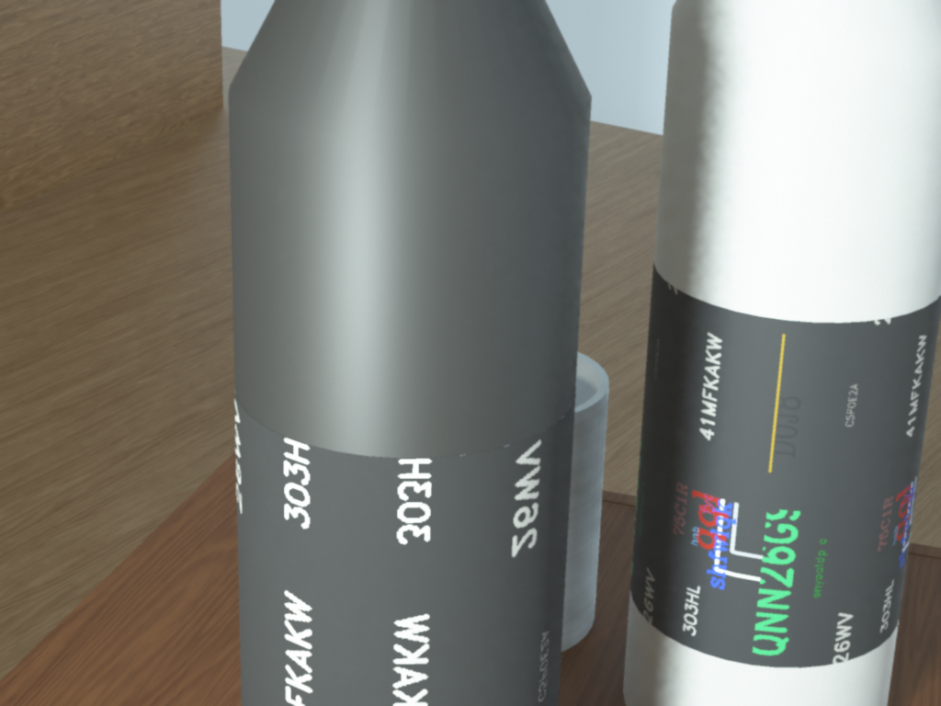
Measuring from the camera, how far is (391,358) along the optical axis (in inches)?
17.02

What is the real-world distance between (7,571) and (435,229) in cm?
276.3

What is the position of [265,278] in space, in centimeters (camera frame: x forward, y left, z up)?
(44.0, 4.9, 1.7)

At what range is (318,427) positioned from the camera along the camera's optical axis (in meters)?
0.44

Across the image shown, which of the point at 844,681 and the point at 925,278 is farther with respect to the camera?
the point at 844,681

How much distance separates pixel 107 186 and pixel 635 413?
6.123ft

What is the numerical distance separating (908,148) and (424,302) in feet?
0.54

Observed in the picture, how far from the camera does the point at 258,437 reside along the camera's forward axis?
18.10 inches

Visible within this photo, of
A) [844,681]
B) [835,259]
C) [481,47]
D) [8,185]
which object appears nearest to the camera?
[481,47]

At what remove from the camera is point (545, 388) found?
45.4cm

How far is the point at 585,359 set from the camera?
0.66 metres

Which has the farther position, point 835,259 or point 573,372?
point 835,259

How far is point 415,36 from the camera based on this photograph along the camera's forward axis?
0.41 m

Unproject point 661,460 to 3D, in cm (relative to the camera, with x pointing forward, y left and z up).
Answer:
(57.5, -5.9, -3.3)

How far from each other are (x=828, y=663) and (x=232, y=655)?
0.20m

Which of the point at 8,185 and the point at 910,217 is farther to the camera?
the point at 8,185

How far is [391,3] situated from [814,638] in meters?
0.26

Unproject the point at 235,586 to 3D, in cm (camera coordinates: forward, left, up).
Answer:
(69.0, 8.7, -8.6)

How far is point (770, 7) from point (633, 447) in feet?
10.06

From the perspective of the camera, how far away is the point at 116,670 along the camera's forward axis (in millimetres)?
635

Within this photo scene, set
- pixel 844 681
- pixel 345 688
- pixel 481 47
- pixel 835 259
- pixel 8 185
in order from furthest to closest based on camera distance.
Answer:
pixel 8 185 → pixel 844 681 → pixel 835 259 → pixel 345 688 → pixel 481 47

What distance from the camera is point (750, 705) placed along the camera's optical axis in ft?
1.91

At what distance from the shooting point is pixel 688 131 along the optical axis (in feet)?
1.75
